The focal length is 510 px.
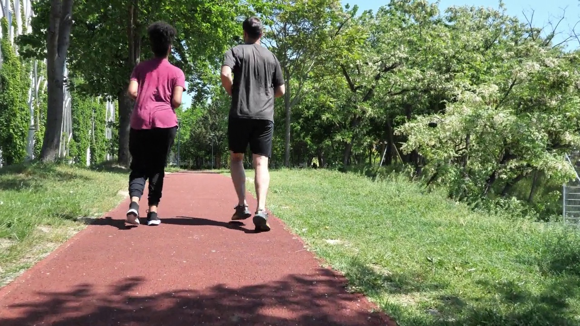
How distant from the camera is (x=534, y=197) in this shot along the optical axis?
20.5 m

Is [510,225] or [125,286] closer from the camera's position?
[125,286]

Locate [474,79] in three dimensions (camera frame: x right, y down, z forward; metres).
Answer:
(8.50, -3.87, 23.58)

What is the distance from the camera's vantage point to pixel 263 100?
4844 millimetres

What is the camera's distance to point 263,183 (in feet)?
16.4

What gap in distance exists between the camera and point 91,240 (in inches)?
169

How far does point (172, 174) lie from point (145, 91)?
12.0m

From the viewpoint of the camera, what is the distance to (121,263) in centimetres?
361

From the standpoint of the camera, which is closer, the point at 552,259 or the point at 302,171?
the point at 552,259

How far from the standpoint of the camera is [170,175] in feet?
48.2

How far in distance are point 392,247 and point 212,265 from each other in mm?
1707

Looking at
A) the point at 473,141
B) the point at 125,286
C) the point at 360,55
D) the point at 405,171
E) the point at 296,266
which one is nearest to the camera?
the point at 125,286

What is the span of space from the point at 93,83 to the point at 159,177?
14257 millimetres

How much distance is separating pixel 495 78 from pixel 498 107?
3.81 m

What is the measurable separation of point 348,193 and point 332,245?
557cm

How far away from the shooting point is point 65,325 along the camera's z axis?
252 centimetres

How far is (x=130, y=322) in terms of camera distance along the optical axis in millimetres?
2568

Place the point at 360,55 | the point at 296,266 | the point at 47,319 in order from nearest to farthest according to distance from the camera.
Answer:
the point at 47,319 → the point at 296,266 → the point at 360,55

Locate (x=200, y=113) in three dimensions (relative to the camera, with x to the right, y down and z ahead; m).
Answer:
(-12.63, -6.90, 71.88)

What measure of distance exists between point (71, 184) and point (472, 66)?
20.0 metres

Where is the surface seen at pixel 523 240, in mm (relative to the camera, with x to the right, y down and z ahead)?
(2729, 904, 5992)

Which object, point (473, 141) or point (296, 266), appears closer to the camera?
point (296, 266)

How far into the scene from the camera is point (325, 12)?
23578mm
